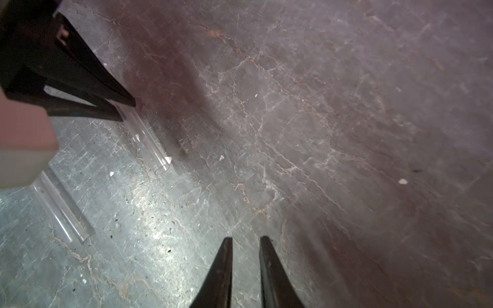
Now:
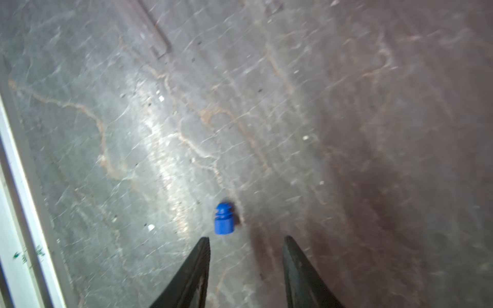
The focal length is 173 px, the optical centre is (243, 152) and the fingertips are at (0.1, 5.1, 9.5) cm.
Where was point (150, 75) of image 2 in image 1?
[75, 261]
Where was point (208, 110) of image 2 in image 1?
[126, 282]
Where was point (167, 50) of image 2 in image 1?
[90, 233]
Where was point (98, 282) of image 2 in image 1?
out of view
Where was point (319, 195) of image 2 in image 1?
out of view
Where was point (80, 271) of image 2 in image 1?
out of view
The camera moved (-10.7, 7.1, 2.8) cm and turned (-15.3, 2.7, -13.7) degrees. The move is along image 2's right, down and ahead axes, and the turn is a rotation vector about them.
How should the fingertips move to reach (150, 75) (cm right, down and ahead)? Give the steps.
In image 1: (75, 261)
Lens distortion: small, but non-square pixels can throw off triangulation
Estimated depth ≈ 14.8 cm
Right of the camera ≈ -8.0 cm
Down from the camera ≈ -6.1 cm
From the fingertips = (right, down, depth) - fingertips = (-8.0, -6.1, 14.8) - (0.1, 5.1, 9.5) = (-8.1, -11.2, 5.3) cm
Between the fingers? no
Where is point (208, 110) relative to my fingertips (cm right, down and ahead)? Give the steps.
In image 1: (126, 282)
Lens distortion: small
Corrected for the turn = (126, 282) rotated by (15.3, -2.7, 13.7) degrees = (109, 196)
Disparity in x = 109 - 208 = -99 px
Pixels from centre = 109 - 243 = -134 px
Depth = (focal length · move right - pixels from centre · move ahead) / disparity = (173 · (-10.7) - (-134) · 2.8) / (-99) = (-1851.1 - (-375.2)) / (-99) = -1475.9 / (-99) = 14.9 cm
Right of the camera ≈ -3.0 cm
Down from the camera ≈ -3.4 cm
From the fingertips = (right, down, depth) - fingertips = (-3.0, -3.4, 14.9) - (0.1, 5.1, 9.5) = (-3.1, -8.5, 5.4) cm
Between the fingers? no
